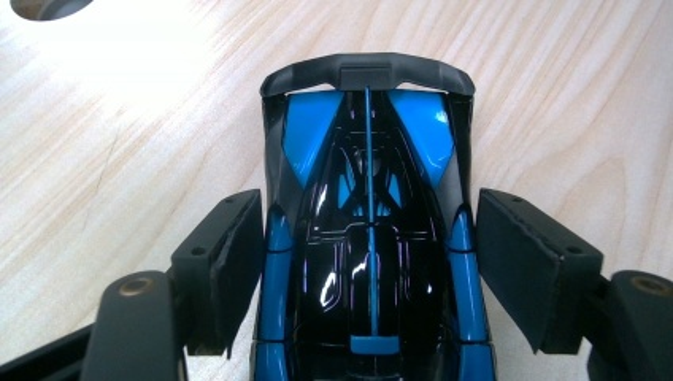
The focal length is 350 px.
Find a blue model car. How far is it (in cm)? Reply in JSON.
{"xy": [372, 315], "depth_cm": 8.1}
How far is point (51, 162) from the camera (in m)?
0.144
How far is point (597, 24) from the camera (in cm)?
15.8
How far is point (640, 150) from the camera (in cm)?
13.4
